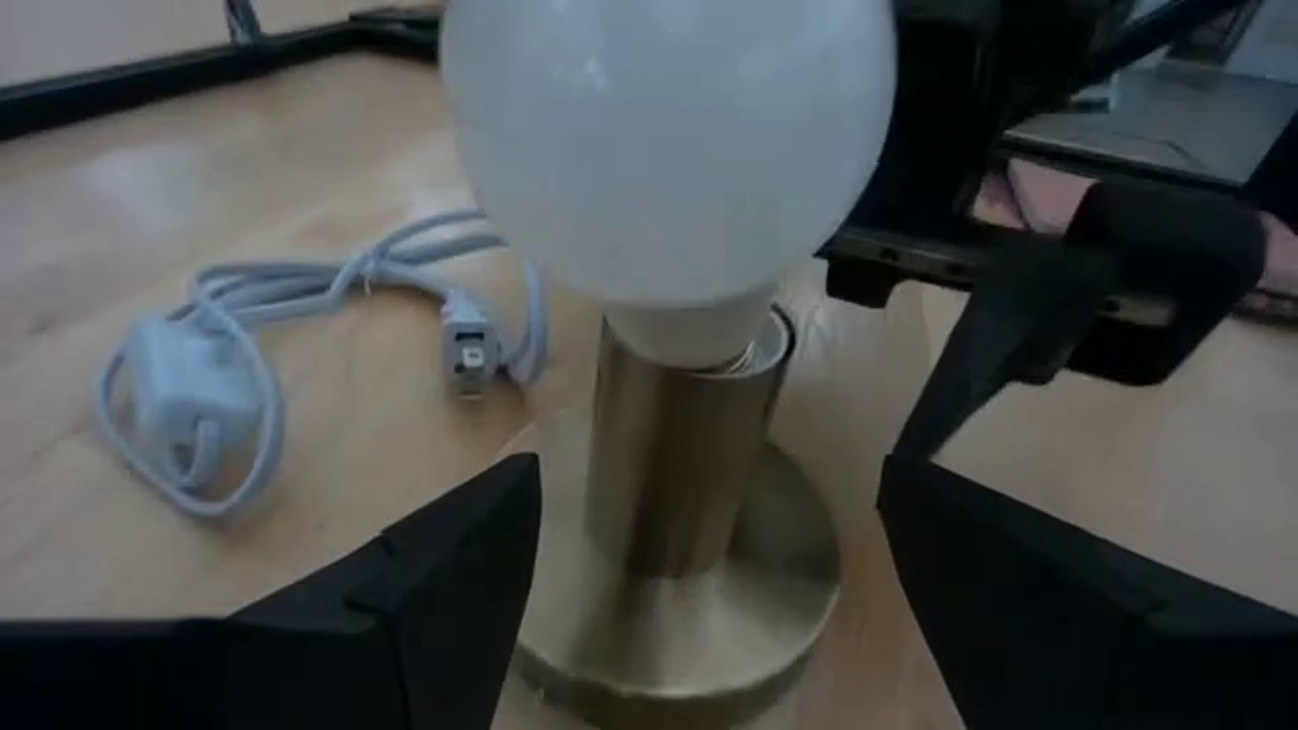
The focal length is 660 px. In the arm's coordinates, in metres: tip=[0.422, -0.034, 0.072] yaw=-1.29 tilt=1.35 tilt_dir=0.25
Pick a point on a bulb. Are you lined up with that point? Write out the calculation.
Bulb: at (674, 120)
Where the gripper would land if it went straight down: (651, 703)
Offset right in the image ≈ -0.017 m (as if seen from straight overhead; perspective puts the point's pixel right of the landing spot)
Offset up in the image ≈ -0.002 m
Image right, in the arm's axes = (cos(yaw), sin(yaw)) = (cos(-1.29), sin(-1.29)) = (0.277, -0.961)
Image up, in the arm's axes = (-sin(yaw), cos(yaw)) = (0.961, 0.277)
Move = offset right × image right + offset up × image up = -0.017 × (0.277, -0.961) + (-0.002) × (0.961, 0.277) = (-0.007, 0.016) m
New position = tip + move = (0.422, -0.034) + (-0.007, 0.016) = (0.415, -0.018) m
Distance to move = √((-0.007)² + 0.016²) = 0.017 m
Lined up (within 0.02 m)? 0.017 < 0.02, so yes
